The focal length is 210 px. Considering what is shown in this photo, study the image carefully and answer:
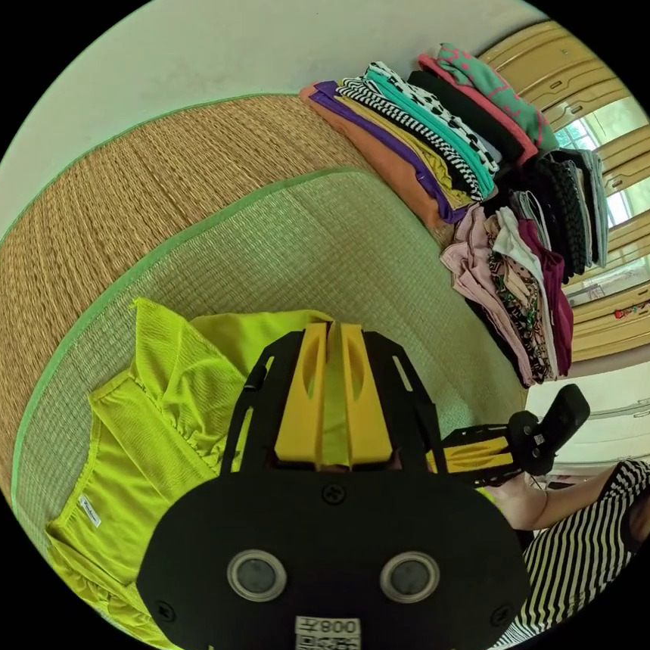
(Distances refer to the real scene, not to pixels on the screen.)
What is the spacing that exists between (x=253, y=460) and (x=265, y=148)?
14.62 inches

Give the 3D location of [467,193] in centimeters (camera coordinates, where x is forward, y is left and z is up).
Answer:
(27.5, -24.2, 23.2)

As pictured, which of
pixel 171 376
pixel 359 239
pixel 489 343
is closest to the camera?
pixel 171 376

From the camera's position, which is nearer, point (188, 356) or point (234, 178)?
point (188, 356)

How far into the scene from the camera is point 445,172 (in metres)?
0.270

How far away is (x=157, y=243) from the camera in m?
0.169

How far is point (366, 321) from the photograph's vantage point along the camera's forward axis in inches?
9.59

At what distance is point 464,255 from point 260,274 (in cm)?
37.7

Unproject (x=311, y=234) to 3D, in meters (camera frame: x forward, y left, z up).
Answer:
(0.240, 0.017, 0.107)

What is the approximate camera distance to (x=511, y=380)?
1.260 feet

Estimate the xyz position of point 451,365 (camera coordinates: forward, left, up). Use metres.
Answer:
(0.293, -0.198, -0.062)

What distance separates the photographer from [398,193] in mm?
335

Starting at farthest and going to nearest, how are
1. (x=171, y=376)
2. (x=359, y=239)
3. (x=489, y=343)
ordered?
1. (x=489, y=343)
2. (x=359, y=239)
3. (x=171, y=376)

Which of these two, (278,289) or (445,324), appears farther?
(445,324)

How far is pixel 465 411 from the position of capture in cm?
28.8

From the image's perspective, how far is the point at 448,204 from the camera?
29.3 centimetres

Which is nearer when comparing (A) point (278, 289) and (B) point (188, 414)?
(B) point (188, 414)

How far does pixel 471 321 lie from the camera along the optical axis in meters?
0.348

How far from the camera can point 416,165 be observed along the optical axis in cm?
28.4

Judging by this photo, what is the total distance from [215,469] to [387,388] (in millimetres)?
163

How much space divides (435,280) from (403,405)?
31.2 centimetres

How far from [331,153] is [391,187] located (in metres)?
0.126

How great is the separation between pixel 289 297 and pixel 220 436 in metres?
0.143
